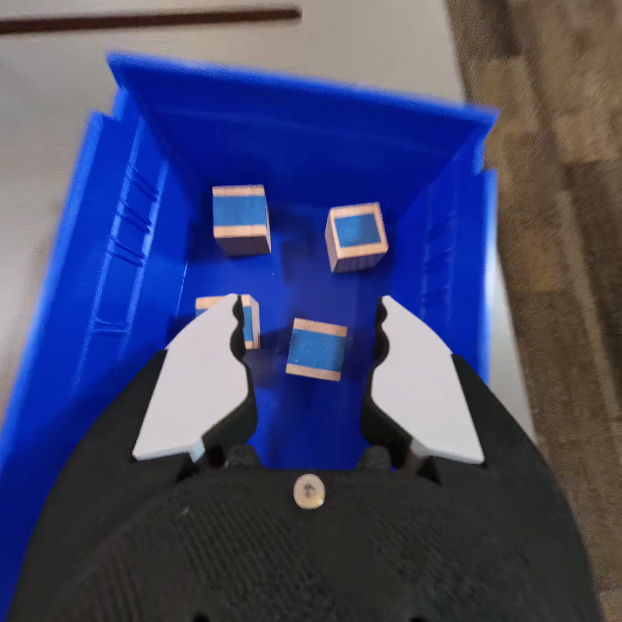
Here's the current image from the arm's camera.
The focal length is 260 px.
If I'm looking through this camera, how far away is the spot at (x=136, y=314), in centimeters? The distance between the lens and the spot at (x=136, y=314) is 17.5 centimeters.
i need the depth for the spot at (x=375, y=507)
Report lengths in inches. Relative to the camera, the spot at (x=375, y=507) sits at a depth of 1.9 inches.
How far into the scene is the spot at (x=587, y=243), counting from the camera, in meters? Relative to the camera, the spot at (x=587, y=243) sits at a depth of 1.015 meters.
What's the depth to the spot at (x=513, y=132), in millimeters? In camera coordinates, the spot at (x=513, y=132) has a depth of 1061 millimeters.
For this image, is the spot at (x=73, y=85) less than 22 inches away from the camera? yep
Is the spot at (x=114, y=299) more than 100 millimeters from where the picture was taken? yep
